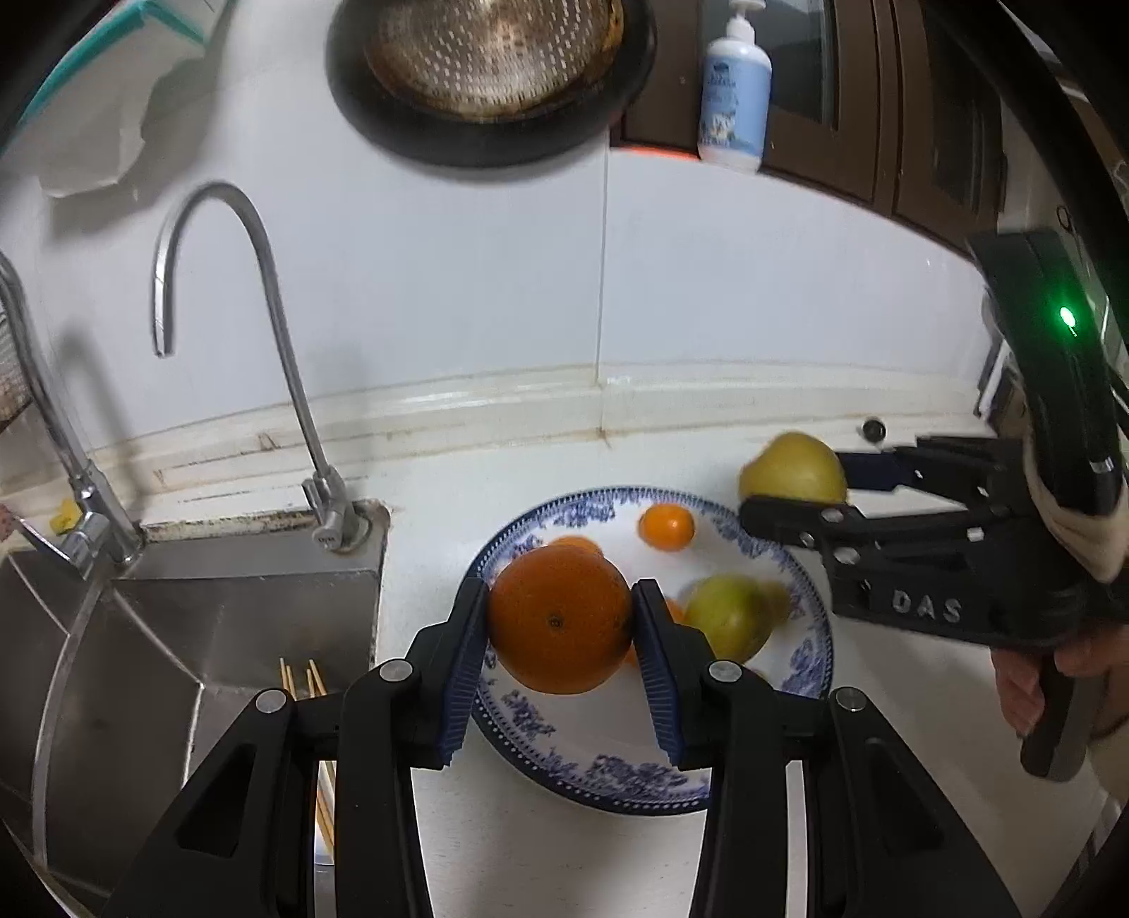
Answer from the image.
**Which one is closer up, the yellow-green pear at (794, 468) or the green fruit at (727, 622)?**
the yellow-green pear

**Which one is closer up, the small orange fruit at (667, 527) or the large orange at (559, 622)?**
the large orange

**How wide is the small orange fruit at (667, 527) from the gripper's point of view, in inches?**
1.4 in

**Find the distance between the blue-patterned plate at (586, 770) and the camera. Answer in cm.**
16.1 cm

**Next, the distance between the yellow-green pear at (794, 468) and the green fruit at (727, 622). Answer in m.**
0.083 m

